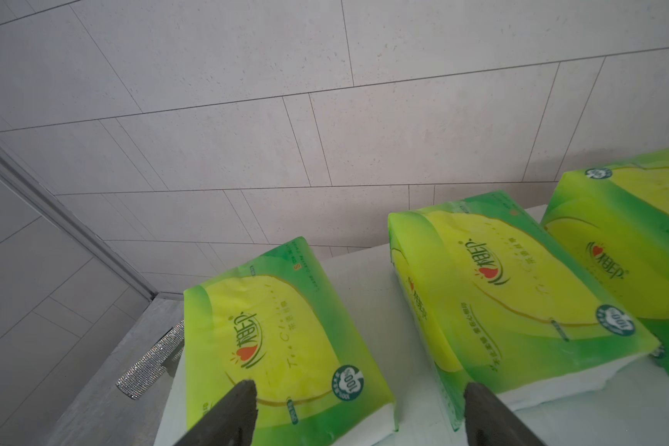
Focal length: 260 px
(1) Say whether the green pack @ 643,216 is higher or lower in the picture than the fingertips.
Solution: higher
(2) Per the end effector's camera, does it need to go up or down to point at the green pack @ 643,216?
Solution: up
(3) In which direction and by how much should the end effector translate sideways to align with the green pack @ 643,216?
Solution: right: 184 mm
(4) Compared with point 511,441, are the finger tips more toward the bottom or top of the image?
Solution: top
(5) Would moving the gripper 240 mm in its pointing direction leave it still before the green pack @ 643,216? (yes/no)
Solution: no
